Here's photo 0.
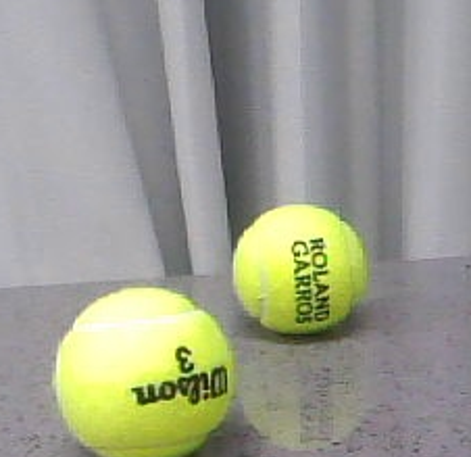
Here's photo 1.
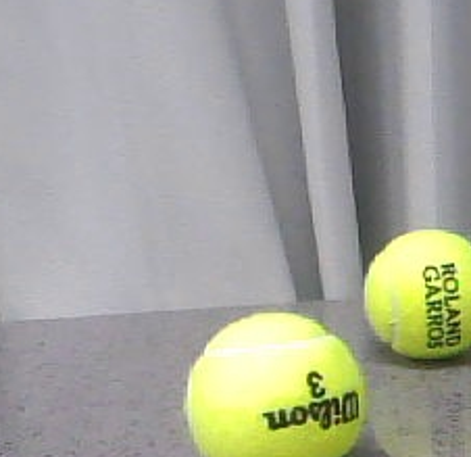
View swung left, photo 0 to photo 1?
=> Yes.
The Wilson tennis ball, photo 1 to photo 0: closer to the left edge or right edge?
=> Left edge.
